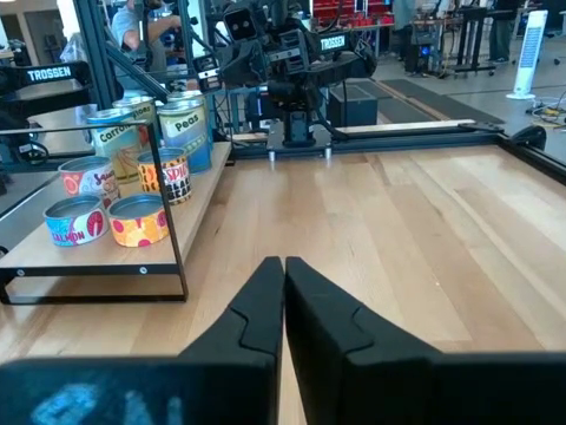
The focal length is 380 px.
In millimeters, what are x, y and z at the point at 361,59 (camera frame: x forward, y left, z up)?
(845, -169, 333)

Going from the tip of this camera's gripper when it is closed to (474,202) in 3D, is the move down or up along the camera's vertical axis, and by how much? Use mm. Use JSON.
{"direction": "up", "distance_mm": 32}

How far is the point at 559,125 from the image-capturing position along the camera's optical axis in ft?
11.944

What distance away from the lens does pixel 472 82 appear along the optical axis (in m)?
5.123

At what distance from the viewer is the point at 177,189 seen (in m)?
0.474

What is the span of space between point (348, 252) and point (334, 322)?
37.7 cm

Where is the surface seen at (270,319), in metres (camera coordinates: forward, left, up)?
(0.068, 0.002, -0.019)

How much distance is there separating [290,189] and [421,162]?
24.6 centimetres

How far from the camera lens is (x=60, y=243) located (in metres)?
0.398

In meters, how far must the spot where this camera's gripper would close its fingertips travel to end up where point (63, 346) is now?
0.311

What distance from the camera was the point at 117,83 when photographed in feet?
2.334

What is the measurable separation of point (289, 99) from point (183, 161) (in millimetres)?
291

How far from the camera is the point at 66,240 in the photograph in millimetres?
394

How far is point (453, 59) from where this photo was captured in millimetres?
5320

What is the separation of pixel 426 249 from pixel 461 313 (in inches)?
4.07

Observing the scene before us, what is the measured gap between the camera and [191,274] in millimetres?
417

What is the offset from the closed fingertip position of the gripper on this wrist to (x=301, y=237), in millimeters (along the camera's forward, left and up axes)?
(366, -20, -13)

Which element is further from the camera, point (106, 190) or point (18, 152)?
point (18, 152)

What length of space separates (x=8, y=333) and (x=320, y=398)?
382 millimetres

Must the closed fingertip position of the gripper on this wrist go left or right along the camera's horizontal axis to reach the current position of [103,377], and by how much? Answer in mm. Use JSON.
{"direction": "left", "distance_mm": 17}

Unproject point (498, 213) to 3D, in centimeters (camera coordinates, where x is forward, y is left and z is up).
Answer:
(50.5, -27.1, 0.0)

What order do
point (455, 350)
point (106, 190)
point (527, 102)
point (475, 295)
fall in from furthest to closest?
1. point (527, 102)
2. point (106, 190)
3. point (475, 295)
4. point (455, 350)

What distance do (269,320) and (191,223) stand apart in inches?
14.84

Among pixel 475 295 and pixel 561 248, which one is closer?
pixel 475 295

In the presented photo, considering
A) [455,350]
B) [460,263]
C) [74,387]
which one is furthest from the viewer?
[460,263]

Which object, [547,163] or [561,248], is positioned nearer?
[561,248]

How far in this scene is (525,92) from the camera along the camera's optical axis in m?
4.445
